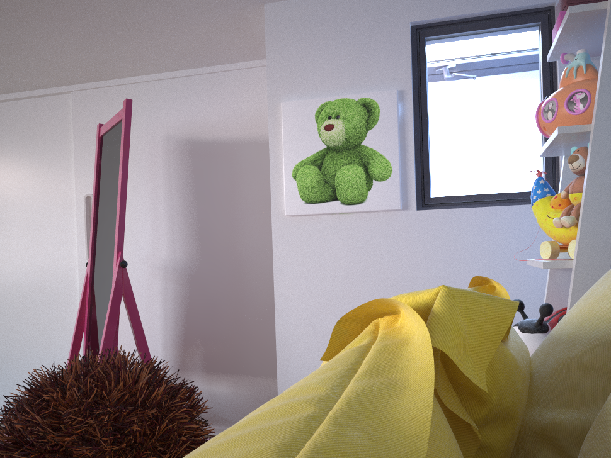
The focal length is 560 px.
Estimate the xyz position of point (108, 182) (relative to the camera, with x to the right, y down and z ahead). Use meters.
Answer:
(-0.83, -0.20, 2.39)

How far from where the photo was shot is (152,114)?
2.78 meters

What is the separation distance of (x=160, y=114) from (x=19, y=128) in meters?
0.85

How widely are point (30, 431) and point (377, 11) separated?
79.7 inches

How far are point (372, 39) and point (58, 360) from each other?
223cm

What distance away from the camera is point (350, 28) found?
7.04 feet

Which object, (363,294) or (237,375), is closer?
(363,294)

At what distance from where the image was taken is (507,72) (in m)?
2.04

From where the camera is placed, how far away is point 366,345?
1.43 ft

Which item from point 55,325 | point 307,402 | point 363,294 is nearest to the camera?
point 307,402

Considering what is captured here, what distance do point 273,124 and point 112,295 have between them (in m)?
0.90

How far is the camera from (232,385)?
103 inches

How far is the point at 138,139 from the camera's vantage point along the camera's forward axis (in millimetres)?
2801

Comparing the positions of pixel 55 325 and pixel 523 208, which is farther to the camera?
pixel 55 325

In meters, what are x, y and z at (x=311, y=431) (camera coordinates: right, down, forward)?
(0.00, 0.10, 0.28)

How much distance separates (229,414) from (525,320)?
1.67 meters

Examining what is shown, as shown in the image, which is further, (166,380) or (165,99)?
(165,99)

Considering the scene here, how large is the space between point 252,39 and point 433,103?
87cm

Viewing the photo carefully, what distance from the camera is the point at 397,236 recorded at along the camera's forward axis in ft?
6.78

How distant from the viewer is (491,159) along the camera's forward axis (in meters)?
2.04

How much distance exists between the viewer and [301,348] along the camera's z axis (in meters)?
2.15

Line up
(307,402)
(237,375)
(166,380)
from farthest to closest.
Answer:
(237,375), (166,380), (307,402)

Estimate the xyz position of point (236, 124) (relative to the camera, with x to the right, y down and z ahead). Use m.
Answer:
(-0.32, -0.49, 2.66)
